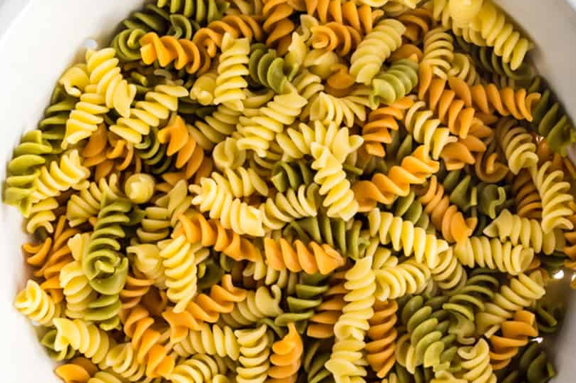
The tricolor rotini pasta at pixel (301, 228) has a depth from the camera of 703 millimetres.
